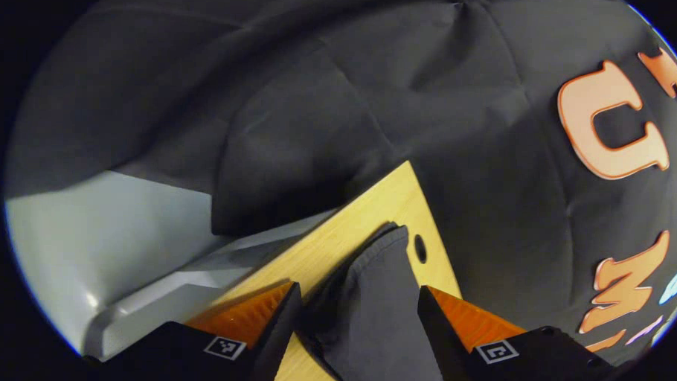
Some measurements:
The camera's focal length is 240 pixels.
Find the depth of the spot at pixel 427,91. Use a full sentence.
The camera sees the spot at pixel 427,91 at a depth of 468 mm.
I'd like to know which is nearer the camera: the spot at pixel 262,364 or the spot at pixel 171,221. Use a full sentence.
Measured from the camera, the closer of the spot at pixel 262,364 and the spot at pixel 171,221 is the spot at pixel 262,364.
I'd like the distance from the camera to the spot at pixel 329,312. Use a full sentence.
The spot at pixel 329,312 lies at roughly 160 mm from the camera.
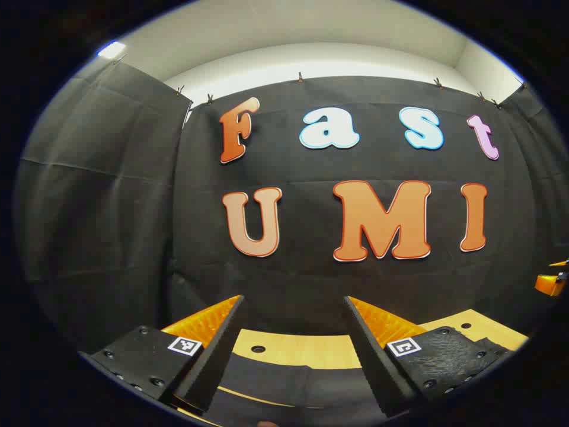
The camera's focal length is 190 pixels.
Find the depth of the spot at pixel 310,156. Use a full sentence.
The camera sees the spot at pixel 310,156 at a depth of 710 mm.
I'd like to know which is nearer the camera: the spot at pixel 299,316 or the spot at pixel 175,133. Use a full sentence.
Measured from the camera, the closer of the spot at pixel 299,316 and the spot at pixel 175,133 is the spot at pixel 299,316.
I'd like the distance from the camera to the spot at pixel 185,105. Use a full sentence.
The spot at pixel 185,105 lies at roughly 873 mm from the camera.
